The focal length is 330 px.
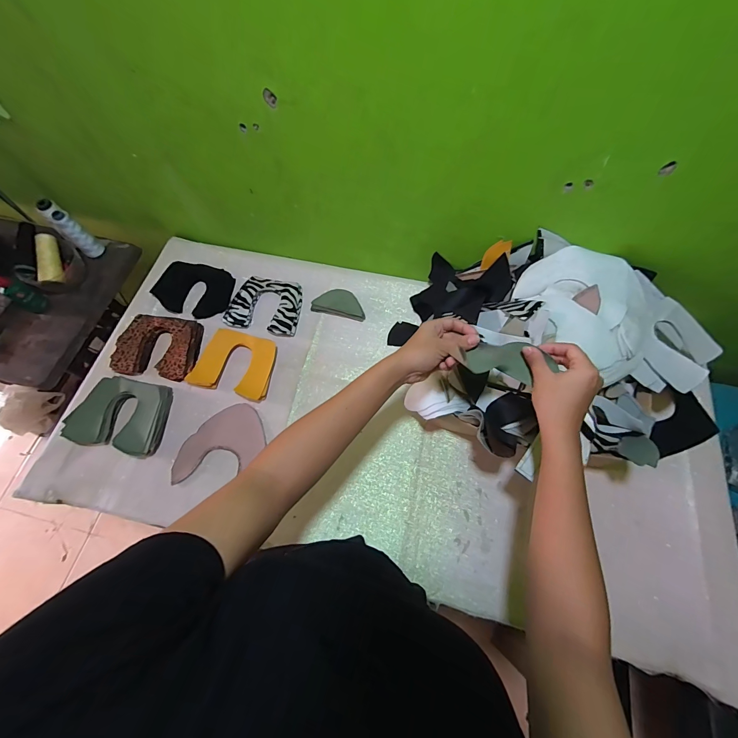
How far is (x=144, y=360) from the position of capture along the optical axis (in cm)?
69.0

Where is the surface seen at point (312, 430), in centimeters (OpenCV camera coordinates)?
(-6.4, 7.0, 37.9)

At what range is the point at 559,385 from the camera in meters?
0.381

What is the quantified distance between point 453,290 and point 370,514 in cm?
45.1

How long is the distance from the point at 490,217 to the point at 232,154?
0.465m

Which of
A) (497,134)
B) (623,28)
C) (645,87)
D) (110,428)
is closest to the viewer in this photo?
(623,28)

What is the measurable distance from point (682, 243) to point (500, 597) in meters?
0.637

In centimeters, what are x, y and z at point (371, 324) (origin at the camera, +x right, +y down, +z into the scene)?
(0.6, -9.7, 71.9)

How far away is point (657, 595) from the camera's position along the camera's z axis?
1.695 feet

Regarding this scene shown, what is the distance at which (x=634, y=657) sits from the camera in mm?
498

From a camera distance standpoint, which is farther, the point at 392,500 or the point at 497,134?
the point at 392,500

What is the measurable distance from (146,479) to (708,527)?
954 mm

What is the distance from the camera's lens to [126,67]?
1.644 ft

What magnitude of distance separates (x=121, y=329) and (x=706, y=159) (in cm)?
102.9

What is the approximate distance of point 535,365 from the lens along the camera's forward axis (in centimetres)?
40.6

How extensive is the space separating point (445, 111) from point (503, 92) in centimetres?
7.3

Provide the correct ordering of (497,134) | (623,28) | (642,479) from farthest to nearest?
(642,479) → (497,134) → (623,28)

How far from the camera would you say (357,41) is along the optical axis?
16.17 inches

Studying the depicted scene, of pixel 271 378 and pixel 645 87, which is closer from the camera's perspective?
pixel 645 87

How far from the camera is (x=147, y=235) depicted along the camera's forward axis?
82.9 cm

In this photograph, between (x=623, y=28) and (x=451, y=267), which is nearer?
(x=623, y=28)

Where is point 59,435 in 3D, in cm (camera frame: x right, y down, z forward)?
(-56.0, 12.1, 60.6)

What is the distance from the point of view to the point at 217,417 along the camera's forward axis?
25.30 inches
